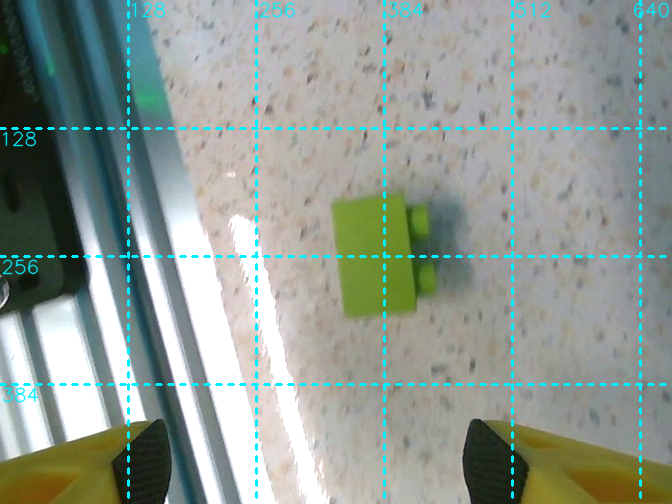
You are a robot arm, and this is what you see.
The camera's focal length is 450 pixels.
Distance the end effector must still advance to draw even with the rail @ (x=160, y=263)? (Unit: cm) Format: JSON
{"result_cm": 8.5}
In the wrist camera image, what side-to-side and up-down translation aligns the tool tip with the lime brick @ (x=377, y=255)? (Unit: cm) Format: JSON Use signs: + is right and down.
{"right_cm": 1.6, "down_cm": -2.6}
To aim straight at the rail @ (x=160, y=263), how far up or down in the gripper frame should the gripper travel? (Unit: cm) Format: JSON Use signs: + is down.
{"down_cm": -0.3}
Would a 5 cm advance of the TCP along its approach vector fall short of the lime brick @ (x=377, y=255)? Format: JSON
{"result": false}
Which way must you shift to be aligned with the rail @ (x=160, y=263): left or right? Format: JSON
{"result": "left"}
